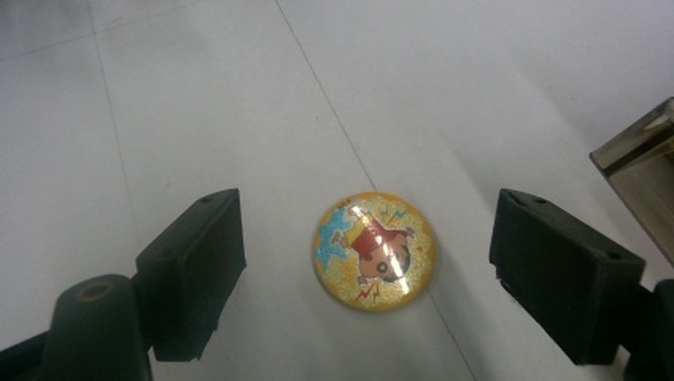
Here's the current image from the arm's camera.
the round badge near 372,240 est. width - 4 centimeters
